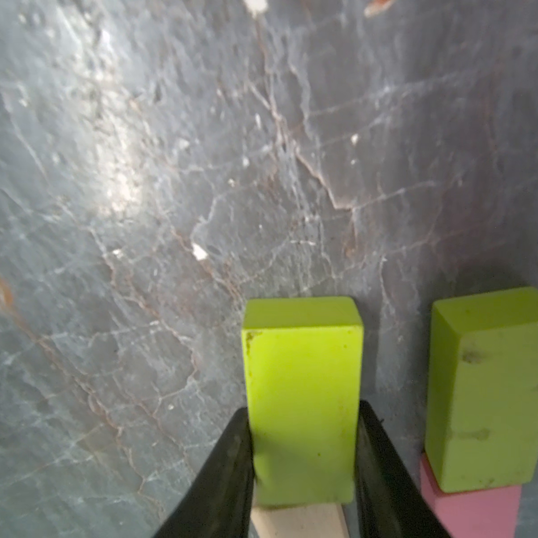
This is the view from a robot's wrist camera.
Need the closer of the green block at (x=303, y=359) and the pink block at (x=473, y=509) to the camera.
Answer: green block
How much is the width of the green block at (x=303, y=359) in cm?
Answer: 3.0
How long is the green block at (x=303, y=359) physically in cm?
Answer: 6.2
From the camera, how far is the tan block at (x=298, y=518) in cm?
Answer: 10.0
